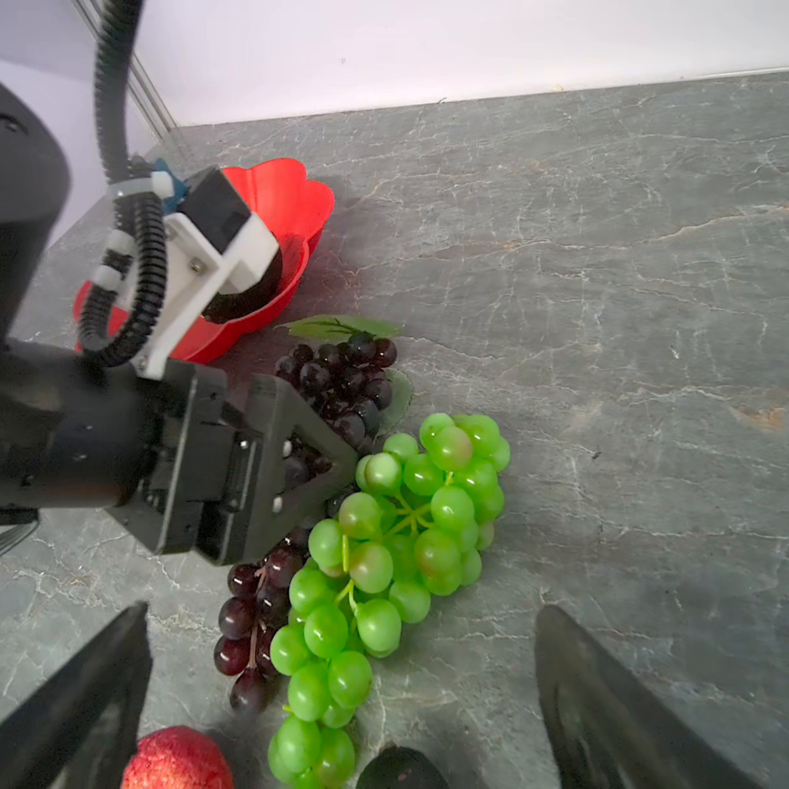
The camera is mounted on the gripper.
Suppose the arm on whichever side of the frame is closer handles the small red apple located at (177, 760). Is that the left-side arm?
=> yes
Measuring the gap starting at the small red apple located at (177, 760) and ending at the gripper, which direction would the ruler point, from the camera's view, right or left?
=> right
